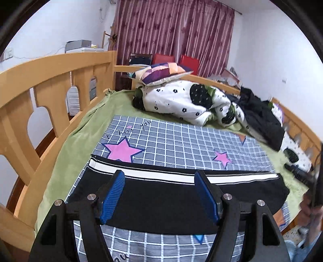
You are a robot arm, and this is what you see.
[request] What's the camera's distance to the bed at (60,153) in centimeters? Just the number.
[reply] 38.9
[request] How much more depth does the point at (185,49) have than the grey checked sheet at (181,141) in centimeters? Just the number.
[reply] 123.3
[request] What's the distance from my viewpoint to the point at (81,91) in centimeters? Just the number.
[reply] 53.9
[request] The point at (256,159) or the point at (71,93), which one's closer?
[reply] point at (256,159)
[request] Give me the depth of the point at (87,106). I need it in centimeters. Just the number.
[reply] 64.8
[request] How far is the bed at (60,153) located from the point at (185,49) in centimeters? Just the number.
[reply] 244.8
[request] Give me the direct distance from the grey checked sheet at (181,141) to the point at (87,106). I need it in centimeters. Just the number.
[reply] 58.7
